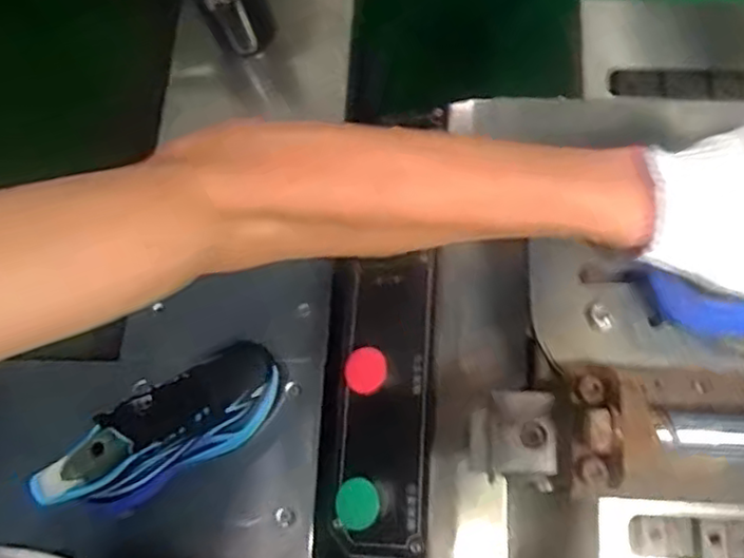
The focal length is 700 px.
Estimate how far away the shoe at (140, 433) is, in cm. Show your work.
Edges: (34, 501), (280, 369)
True span parallel to the image plane ≈ 28.5 cm
Apparent span = √((280 - 34)² + (501 - 369)²) = 279 px
Distance from the camera = focal length · true span / apparent span = 700 · 28.5 / 279 = 71.5 cm
